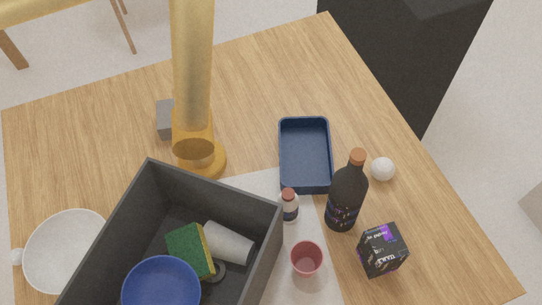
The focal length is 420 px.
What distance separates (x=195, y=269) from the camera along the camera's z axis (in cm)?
85.2

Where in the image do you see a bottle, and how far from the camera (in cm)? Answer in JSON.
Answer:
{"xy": [347, 193], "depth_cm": 82.9}

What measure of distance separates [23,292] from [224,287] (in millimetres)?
458

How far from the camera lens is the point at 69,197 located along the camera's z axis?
3.485 ft

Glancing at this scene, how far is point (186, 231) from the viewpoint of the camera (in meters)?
0.883

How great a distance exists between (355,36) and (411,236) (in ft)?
3.439

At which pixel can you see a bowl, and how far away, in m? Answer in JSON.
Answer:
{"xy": [161, 285], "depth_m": 0.837}

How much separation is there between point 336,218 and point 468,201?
1311mm

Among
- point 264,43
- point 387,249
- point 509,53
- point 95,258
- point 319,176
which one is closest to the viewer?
point 95,258

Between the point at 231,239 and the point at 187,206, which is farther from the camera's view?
the point at 187,206

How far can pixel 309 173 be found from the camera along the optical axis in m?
1.076

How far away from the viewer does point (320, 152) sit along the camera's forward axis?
3.633 ft

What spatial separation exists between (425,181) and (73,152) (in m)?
0.936

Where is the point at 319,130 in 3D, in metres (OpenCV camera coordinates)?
(0.133, -0.059, 1.143)

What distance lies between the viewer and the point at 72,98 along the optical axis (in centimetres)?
123.2

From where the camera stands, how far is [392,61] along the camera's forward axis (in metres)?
1.559

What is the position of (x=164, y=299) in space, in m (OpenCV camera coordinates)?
(-0.215, 0.294, 0.837)

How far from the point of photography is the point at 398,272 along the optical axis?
37.17 inches

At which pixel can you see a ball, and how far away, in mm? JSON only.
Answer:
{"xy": [382, 169], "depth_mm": 1017}

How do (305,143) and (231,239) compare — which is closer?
(231,239)
